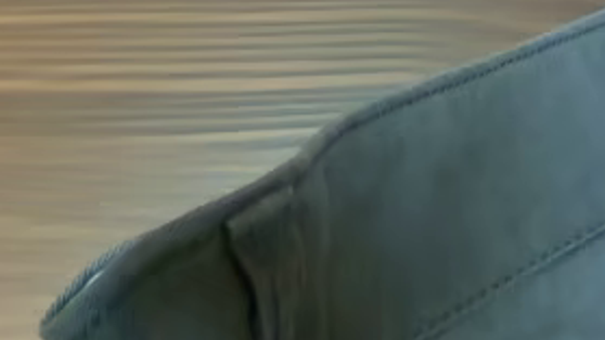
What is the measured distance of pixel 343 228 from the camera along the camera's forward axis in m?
0.198

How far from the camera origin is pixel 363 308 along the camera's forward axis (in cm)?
19.3

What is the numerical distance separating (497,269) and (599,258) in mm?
25

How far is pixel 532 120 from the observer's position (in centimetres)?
19.9

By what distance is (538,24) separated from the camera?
0.206 m

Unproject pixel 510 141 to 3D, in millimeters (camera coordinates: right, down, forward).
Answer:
(56, -8, 199)

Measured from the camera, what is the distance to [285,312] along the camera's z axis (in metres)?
0.191

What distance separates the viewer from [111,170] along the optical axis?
0.200 meters

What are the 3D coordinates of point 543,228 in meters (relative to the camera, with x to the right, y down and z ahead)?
(0.063, 0.016, 0.193)

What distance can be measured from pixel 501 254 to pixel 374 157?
0.043 metres

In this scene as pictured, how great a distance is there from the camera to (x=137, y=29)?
0.687 ft

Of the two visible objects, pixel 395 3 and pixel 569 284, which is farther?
pixel 395 3

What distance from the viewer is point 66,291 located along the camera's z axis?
0.191m

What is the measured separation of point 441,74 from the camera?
204 millimetres

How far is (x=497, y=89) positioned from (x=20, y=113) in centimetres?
13.8

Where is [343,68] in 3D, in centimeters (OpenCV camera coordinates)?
(1.1, -2.9, 20.5)

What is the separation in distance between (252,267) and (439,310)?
51 millimetres

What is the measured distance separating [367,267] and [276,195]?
32 mm
